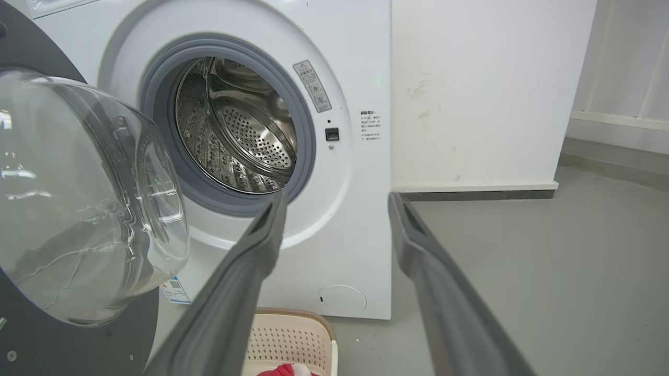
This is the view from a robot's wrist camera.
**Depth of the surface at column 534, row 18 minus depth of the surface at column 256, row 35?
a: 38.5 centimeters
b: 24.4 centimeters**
a

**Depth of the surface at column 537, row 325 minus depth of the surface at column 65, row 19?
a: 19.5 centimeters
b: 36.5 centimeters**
a

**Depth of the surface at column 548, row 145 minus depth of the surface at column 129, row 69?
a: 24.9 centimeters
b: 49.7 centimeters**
b

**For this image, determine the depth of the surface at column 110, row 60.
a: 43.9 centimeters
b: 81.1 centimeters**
a

